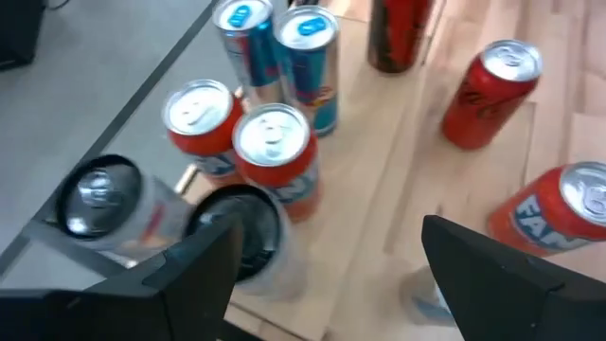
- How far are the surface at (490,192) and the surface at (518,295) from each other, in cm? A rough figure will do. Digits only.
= 34
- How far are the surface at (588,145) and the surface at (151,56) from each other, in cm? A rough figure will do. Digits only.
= 189
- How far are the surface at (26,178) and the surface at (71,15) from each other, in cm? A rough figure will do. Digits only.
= 113
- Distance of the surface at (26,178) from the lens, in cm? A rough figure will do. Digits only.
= 143
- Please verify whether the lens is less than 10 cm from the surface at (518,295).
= Yes.
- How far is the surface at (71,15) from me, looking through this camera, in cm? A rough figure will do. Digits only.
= 190
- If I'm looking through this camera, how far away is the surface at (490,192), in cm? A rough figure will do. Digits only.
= 36
